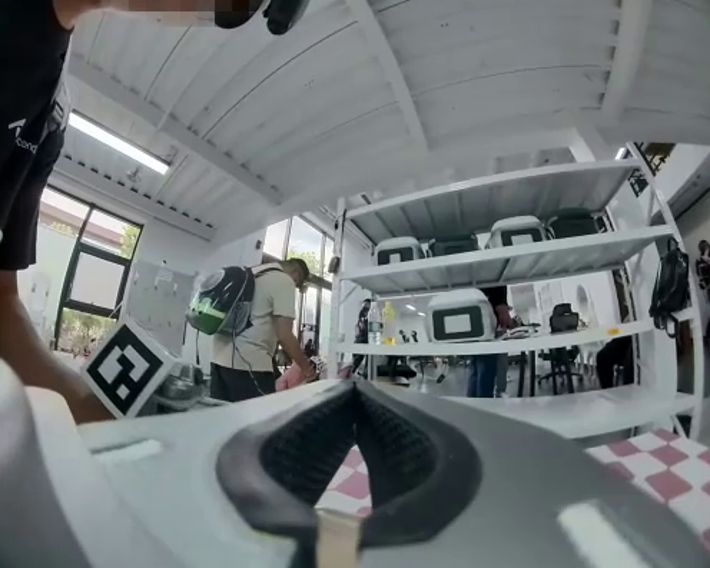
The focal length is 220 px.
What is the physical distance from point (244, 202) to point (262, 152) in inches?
48.98

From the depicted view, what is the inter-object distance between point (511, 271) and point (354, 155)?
2.09 metres

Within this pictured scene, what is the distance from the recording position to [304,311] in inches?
256.78

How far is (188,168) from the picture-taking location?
7.653ft

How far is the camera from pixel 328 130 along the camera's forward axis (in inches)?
77.89

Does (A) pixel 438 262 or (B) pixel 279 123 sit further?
(B) pixel 279 123

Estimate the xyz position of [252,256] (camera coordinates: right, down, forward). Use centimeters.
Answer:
(-253.3, -65.9, 502.6)

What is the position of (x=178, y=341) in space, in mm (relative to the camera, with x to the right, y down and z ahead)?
(-2919, 979, 2955)

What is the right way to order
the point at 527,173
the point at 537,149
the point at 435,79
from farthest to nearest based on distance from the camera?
the point at 537,149, the point at 435,79, the point at 527,173

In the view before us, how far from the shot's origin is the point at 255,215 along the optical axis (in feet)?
11.04

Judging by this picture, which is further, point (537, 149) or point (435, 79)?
point (537, 149)

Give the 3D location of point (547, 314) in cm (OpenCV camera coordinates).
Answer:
(566.6, 94.8, 512.8)

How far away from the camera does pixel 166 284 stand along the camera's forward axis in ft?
9.43

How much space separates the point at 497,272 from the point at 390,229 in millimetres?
890

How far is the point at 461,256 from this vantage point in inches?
41.69

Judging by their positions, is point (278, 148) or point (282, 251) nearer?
point (278, 148)

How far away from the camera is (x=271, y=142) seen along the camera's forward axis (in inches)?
82.61

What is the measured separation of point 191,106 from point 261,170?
119.3cm

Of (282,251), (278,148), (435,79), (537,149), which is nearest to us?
(435,79)

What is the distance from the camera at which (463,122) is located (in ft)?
5.74

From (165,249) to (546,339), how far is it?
510.2 cm

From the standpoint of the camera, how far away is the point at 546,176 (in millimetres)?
939

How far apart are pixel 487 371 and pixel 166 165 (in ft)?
12.95
